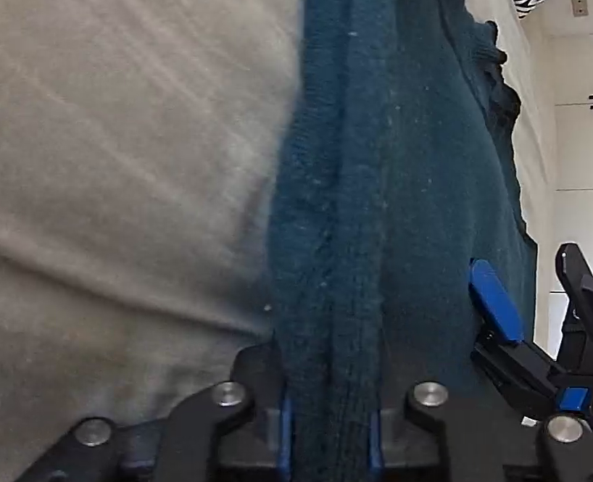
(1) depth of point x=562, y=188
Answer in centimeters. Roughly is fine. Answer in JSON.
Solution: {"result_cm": 156}
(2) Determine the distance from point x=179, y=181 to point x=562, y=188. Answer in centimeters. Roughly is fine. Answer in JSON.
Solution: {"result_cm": 186}
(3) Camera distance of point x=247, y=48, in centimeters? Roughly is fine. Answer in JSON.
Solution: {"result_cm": 8}
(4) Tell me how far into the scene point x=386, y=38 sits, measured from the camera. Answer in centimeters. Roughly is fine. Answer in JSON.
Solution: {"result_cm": 10}
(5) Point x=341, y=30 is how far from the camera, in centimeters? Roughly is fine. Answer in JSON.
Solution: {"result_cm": 10}
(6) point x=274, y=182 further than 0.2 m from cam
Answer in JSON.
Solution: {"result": false}
